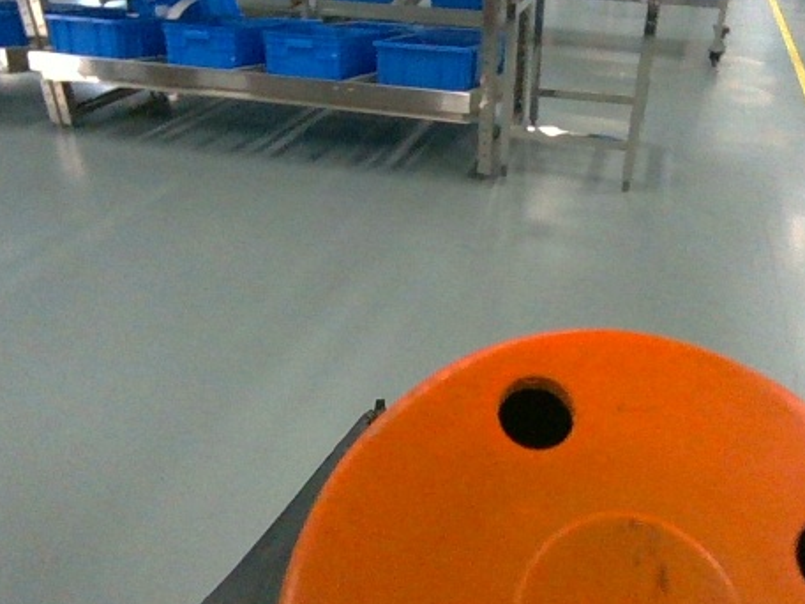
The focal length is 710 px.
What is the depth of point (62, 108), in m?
3.120
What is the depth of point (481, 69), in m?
2.596
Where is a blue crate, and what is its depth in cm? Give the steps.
Pixel: (438, 59)
Edges: (378, 60), (479, 60)
Size in pixels = 479 - 378 = 101 px
Real size ~ 35.8 cm
Depth = focal length * real size / size in pixels = 710 * 35.8 / 101 = 251.7 cm
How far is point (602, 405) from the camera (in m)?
0.084
